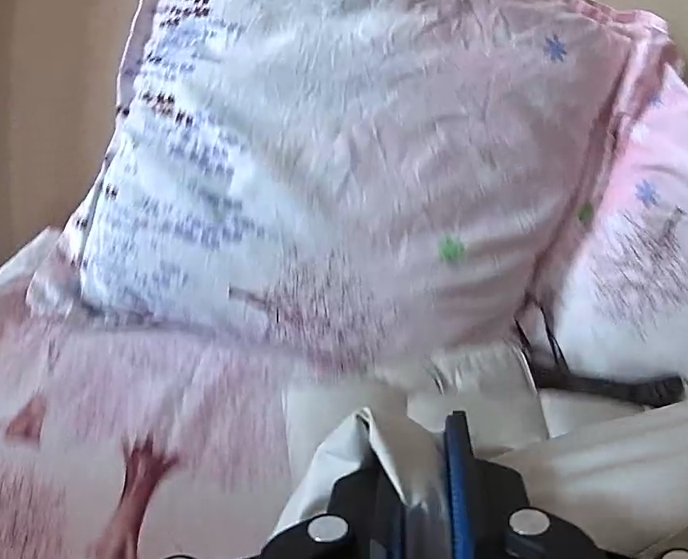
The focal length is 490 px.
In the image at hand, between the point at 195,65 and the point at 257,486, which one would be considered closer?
the point at 257,486

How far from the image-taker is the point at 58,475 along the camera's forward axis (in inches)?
10.48

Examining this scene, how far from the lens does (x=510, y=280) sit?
16.75 inches

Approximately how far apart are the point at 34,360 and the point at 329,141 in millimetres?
290

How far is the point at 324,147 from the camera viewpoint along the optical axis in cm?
36.2

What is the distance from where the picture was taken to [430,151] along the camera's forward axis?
1.211ft

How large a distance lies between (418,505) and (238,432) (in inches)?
10.57

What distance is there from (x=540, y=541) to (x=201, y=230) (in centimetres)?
34.1

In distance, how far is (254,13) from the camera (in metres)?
0.344

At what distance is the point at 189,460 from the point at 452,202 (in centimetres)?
27.5

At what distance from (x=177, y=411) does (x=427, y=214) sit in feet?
0.794

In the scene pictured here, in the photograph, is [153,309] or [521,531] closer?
[521,531]

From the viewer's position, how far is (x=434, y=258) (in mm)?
386

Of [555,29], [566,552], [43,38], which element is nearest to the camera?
[566,552]

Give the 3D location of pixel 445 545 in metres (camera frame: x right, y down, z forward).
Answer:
(0.020, 0.056, 0.092)

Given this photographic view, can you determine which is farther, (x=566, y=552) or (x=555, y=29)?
(x=555, y=29)

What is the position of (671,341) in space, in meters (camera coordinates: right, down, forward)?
(0.330, 0.059, 0.416)

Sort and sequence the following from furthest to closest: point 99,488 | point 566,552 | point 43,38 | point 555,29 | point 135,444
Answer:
1. point 43,38
2. point 555,29
3. point 135,444
4. point 99,488
5. point 566,552

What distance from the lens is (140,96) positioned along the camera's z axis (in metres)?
0.382

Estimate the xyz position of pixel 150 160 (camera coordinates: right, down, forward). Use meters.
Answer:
(-0.157, -0.096, 0.368)

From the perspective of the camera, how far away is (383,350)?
0.399 m

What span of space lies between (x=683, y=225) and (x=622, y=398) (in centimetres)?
18.7

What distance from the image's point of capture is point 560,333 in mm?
467
